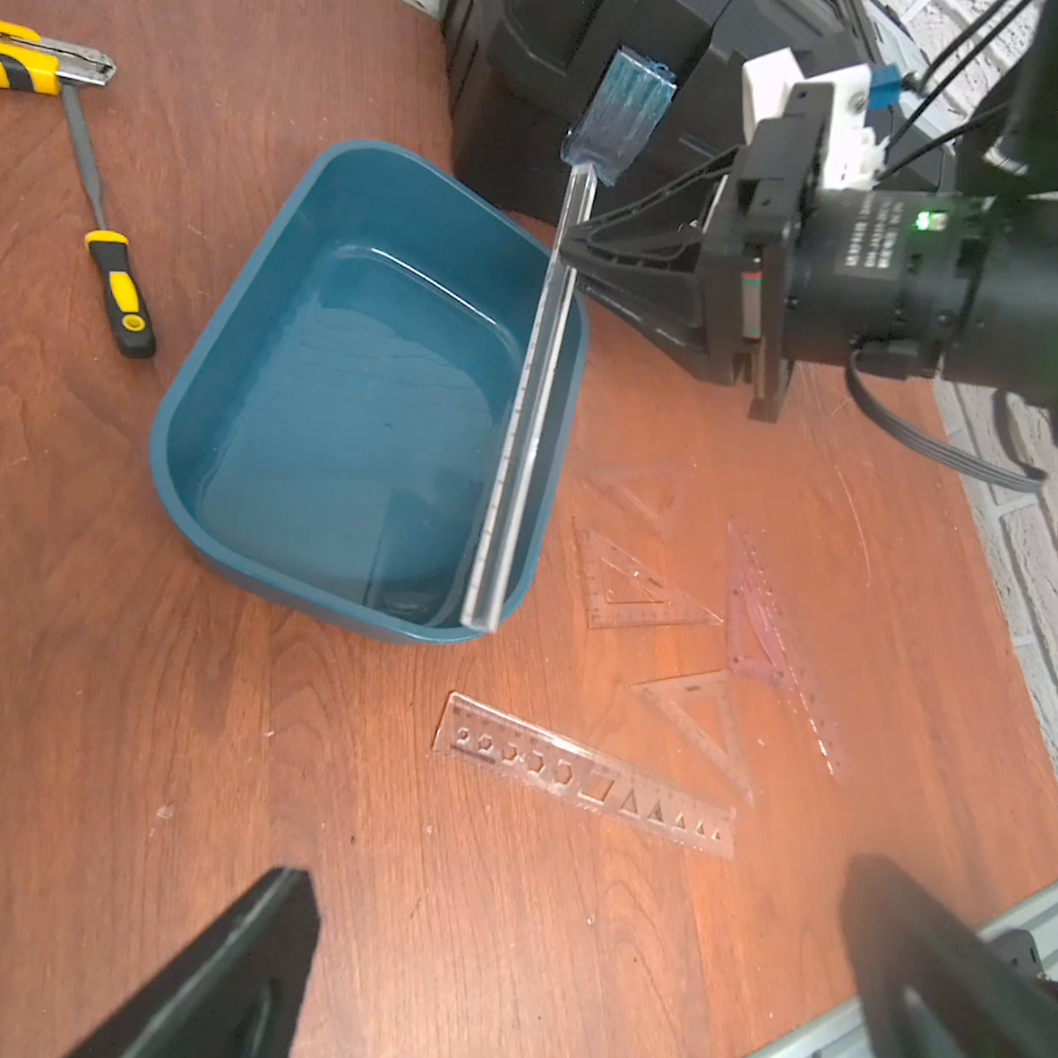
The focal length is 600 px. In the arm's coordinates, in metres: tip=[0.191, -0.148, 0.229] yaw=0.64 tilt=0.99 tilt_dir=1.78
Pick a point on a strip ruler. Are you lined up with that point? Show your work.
Strip ruler: pixel (517, 750)
Spot straight below the gripper: (324, 830)
Offset right in the image ≈ 0.093 m
Offset up in the image ≈ 0.034 m
Image right, in the arm's axes = (cos(yaw), sin(yaw)) = (cos(0.64), sin(0.64)) = (0.802, 0.597)
Image up, in the arm's axes = (-sin(yaw), cos(yaw)) = (-0.597, 0.802)
Move = offset right · image right + offset up · image up = 0.093 · (0.802, 0.597) + 0.034 · (-0.597, 0.802) = (0.054, 0.083) m
Target = tip + move = (0.191, -0.148) + (0.054, 0.083) = (0.245, -0.065) m
Distance to move = √(0.054² + 0.083²) = 0.099 m
Lined up (within 0.02 m)? 0.099 ≥ 0.02, so no
